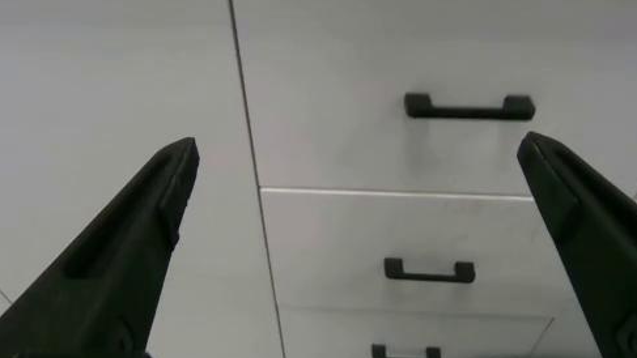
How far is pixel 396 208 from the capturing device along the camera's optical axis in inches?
16.31

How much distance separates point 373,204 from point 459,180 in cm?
8.4

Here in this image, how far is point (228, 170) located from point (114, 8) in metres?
0.159

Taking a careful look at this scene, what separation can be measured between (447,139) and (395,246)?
14.3 centimetres

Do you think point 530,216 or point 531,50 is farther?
point 530,216

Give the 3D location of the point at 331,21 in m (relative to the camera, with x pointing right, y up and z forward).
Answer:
(0.009, 0.110, 0.297)

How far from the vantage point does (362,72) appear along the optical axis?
0.322 meters

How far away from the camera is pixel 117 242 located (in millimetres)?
91

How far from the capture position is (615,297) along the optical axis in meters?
0.086

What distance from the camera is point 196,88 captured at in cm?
33.9

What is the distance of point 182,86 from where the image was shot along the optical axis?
0.340m

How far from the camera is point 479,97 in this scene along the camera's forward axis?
0.331m

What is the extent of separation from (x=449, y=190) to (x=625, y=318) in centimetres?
32.0

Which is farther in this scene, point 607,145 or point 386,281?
point 386,281

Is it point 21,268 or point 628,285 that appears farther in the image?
point 21,268

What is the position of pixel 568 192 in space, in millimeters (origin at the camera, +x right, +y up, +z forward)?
(61, -3, 102)

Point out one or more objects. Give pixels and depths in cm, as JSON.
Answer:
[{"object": "drawers", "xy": [430, 272], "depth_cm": 47.9}]

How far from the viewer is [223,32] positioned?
1.007 feet
